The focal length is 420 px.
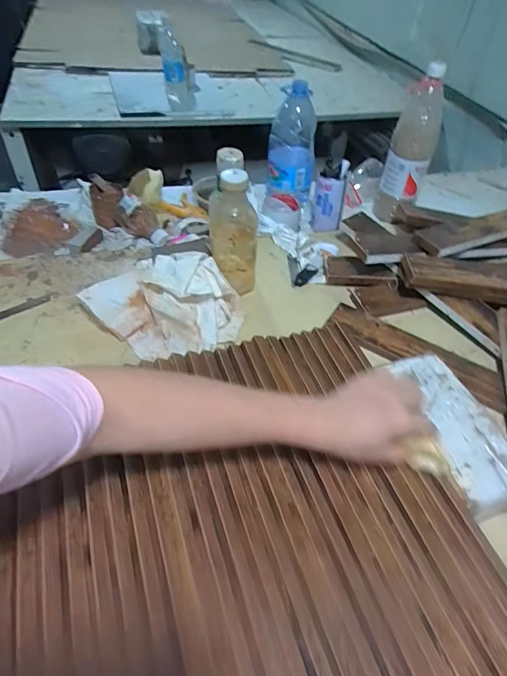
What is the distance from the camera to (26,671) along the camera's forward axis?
34.7 cm

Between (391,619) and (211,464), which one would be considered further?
(211,464)

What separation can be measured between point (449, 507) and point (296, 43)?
6.615 ft

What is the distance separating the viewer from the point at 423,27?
4.443 feet

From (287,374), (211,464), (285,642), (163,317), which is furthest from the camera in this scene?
(163,317)

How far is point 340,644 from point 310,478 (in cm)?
14.7

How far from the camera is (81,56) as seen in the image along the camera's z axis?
2.361 m

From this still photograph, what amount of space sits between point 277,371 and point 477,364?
32.8 centimetres

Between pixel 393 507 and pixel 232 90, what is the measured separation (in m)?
1.495

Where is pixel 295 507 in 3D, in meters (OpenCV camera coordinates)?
(0.044, 0.174, 0.432)

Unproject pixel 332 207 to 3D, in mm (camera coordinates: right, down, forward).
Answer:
(162, -268, 854)

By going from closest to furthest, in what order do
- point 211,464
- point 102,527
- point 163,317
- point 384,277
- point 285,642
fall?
point 285,642 < point 102,527 < point 211,464 < point 163,317 < point 384,277

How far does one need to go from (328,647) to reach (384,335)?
1.430 feet

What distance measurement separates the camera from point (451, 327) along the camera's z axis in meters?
0.704

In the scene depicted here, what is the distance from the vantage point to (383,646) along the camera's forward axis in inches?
14.06

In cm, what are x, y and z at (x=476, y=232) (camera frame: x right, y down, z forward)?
(41.2, -19.5, 76.0)

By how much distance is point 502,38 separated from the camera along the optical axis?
43.64 inches

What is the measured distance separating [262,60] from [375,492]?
6.155ft

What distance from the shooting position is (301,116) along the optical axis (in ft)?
2.831

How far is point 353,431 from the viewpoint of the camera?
409 millimetres

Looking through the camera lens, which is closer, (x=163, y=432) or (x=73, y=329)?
(x=163, y=432)

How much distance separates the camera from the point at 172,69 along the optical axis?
1.179 meters

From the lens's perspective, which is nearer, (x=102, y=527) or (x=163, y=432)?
(x=163, y=432)
